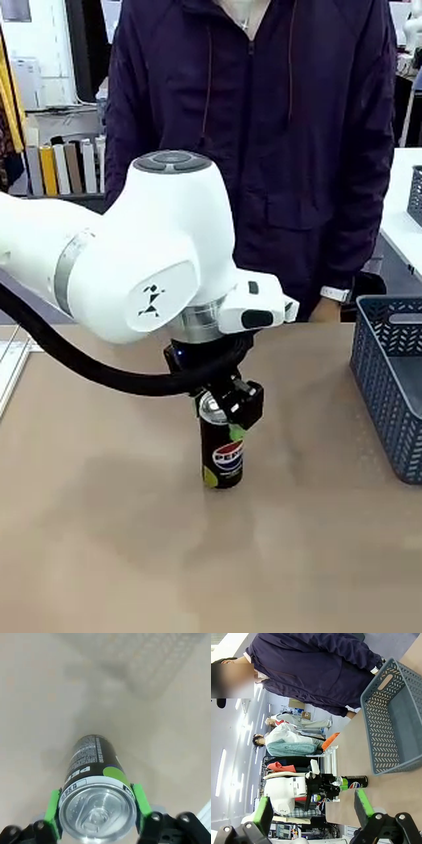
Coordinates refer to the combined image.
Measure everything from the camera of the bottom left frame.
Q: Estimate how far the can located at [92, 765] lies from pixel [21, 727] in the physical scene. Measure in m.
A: That's roughly 0.147 metres.
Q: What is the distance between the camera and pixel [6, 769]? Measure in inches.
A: I'd estimate 9.6 inches.
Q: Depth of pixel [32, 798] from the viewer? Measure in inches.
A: Roughly 10.1 inches.
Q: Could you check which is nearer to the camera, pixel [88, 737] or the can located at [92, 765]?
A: Going with the can located at [92, 765].
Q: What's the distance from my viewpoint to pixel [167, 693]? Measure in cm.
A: Approximately 24.9 centimetres.
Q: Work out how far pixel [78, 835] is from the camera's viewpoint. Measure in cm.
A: I'd estimate 11.9 centimetres.
